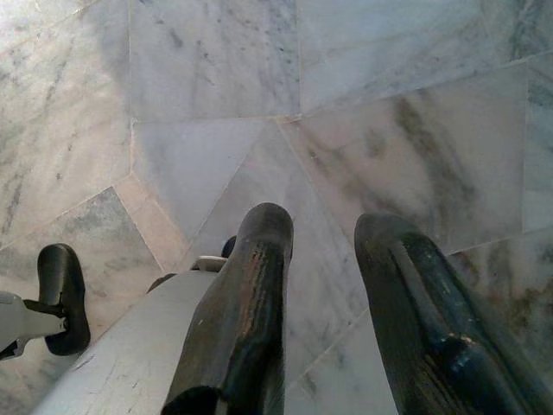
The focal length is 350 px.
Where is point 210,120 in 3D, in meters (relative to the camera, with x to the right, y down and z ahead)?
(-0.126, -0.157, 0.644)

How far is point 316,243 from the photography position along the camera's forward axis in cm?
64.8

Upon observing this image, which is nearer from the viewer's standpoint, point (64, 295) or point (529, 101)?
point (64, 295)

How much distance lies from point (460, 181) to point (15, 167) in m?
0.83

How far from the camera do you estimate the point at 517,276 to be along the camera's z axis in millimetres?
673

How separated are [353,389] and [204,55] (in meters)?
0.68

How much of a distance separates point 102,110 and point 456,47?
0.68 metres

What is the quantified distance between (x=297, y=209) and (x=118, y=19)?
48.7 cm

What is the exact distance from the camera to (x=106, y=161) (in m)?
0.64

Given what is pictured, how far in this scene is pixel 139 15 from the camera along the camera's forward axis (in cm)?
64.6

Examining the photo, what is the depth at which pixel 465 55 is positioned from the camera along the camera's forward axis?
0.67 meters

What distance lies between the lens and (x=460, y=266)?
66.7 cm

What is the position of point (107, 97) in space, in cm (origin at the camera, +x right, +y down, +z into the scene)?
(-31.6, -20.0, 64.1)

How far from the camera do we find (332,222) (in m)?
0.65

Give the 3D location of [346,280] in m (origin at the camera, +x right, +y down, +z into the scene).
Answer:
(0.128, 0.140, 0.650)

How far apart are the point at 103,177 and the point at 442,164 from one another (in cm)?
63.7

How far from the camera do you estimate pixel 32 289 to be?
631 mm

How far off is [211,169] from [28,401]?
0.53 m

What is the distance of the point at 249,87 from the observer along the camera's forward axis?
0.65 m
